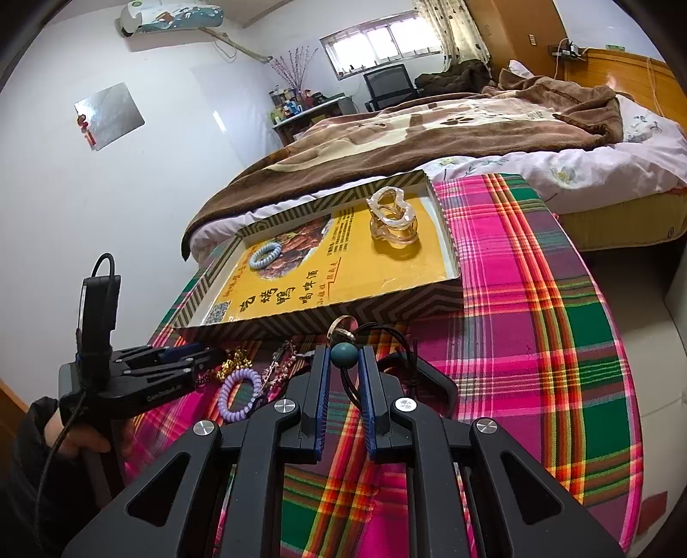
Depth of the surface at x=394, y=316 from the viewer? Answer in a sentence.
In camera coordinates, the surface at x=394, y=316 has a depth of 0.202m.
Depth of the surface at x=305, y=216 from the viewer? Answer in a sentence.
In camera coordinates, the surface at x=305, y=216 has a depth of 0.407m.
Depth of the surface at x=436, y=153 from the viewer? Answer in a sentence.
In camera coordinates, the surface at x=436, y=153 has a depth of 0.568m.
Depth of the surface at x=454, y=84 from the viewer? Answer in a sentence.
In camera coordinates, the surface at x=454, y=84 has a depth of 1.539m.
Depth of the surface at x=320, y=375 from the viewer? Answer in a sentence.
In camera coordinates, the surface at x=320, y=375 has a depth of 0.097m.
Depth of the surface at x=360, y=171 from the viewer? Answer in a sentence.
In camera coordinates, the surface at x=360, y=171 has a depth of 0.634m.
